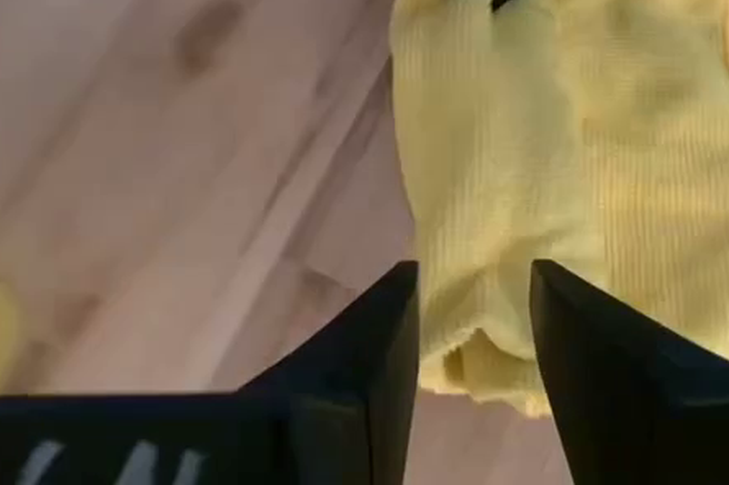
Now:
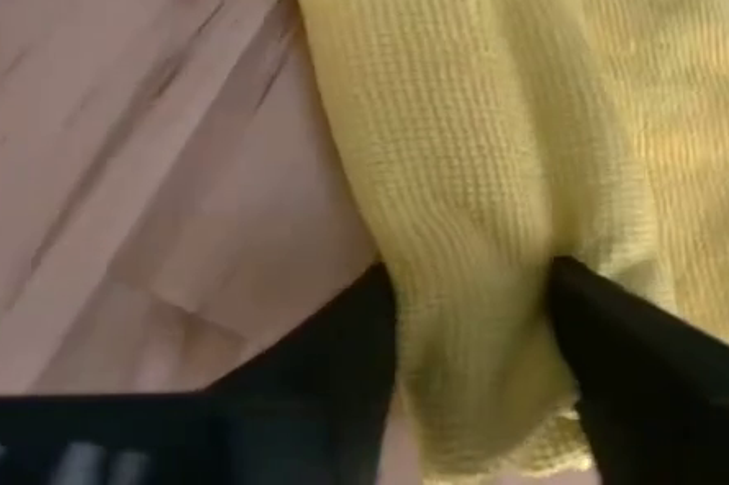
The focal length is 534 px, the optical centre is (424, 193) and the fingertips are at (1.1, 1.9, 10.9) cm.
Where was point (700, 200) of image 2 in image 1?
[676, 237]
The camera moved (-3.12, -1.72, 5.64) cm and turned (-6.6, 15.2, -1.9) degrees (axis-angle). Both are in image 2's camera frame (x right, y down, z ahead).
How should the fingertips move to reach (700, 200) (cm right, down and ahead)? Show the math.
Same point in image 1: (676, 237)
Lens distortion: small
Corrected for the turn = (676, 237) rotated by (6.6, -15.2, 1.9) degrees = (518, 179)
Parallax in x = 518 − 700 = -182 px
Pixels from centre = 518 − 424 = 94 px
Depth = (focal length × move right − pixels from centre × move ahead) ÷ parallax = (534 × (-3.12) − 94 × 5.64) ÷ (-182) = (-1666.08 − 530.16) ÷ (-182) = -2196.24 ÷ (-182) = 12.1 cm
Right of the camera = (x − centre x) × depth ÷ focal length = (700 − 424) × 12.1 ÷ 534 = 6.3 cm
Down from the camera = (y − centre y) × depth ÷ focal length = (200 − 193) × 12.1 ÷ 534 = 0.2 cm
Offset = (right, down, depth) − fingertips = (6.3, 0.2, 12.1) − (1.1, 1.9, 10.9) = (5.2, -1.7, 1.2) cm
Between the fingers? no
